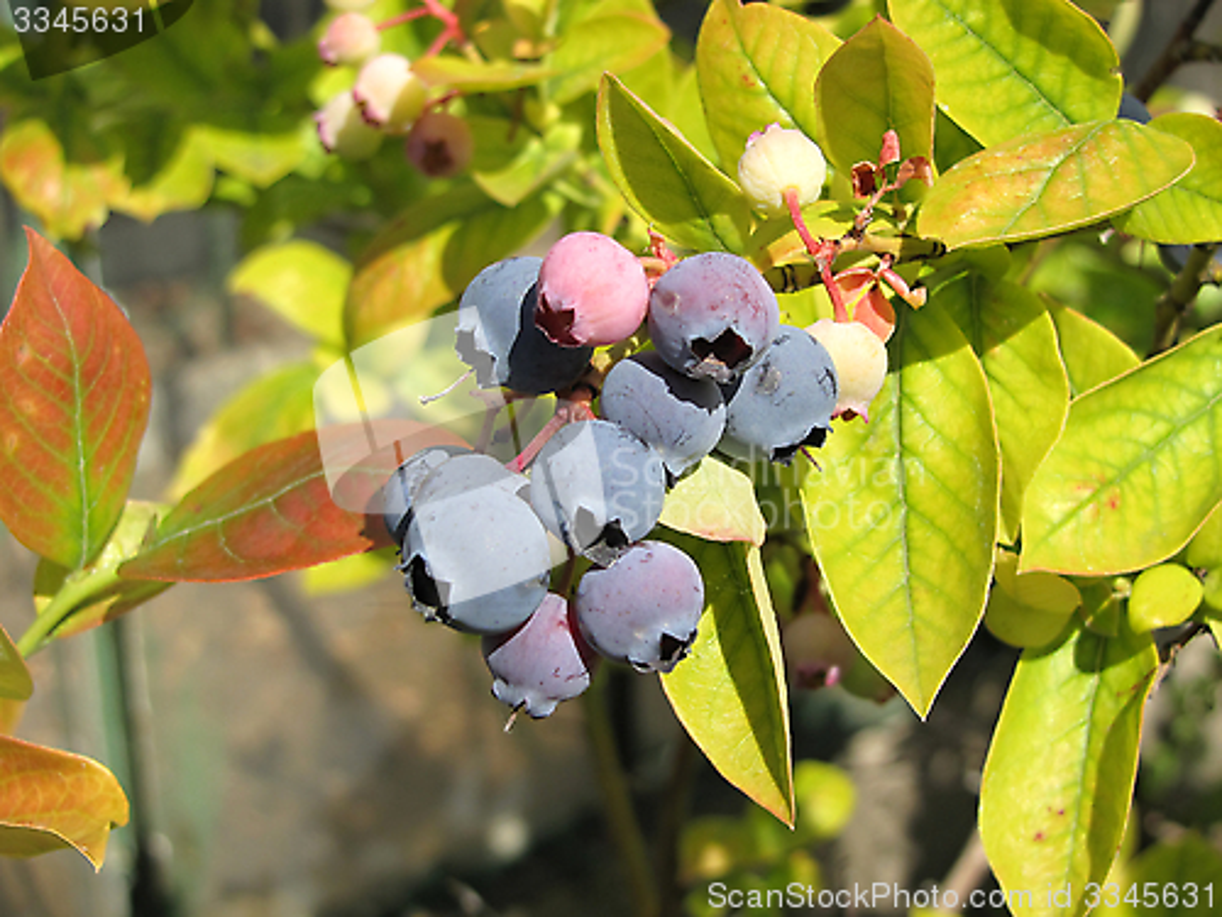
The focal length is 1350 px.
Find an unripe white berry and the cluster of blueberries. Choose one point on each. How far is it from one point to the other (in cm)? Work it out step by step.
Unripe white berry: pixel (854, 363), depth ≈ 12.6 cm
Cluster of blueberries: pixel (600, 458), depth ≈ 11.5 cm
Gap in the image plane ≈ 2.5 cm
Depth gap = 12.6 − 11.5 = 1.1 cm
Total distance = √(gap in the image plane² + depth gap²) = √(2.5² + 1.1²) = 2.7 cm
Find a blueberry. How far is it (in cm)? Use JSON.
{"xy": [475, 546], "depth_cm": 11.5}
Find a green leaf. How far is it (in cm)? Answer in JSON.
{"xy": [910, 507], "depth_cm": 13.6}
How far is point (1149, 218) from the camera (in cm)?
13.5
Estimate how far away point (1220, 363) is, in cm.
14.2
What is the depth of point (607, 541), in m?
0.119
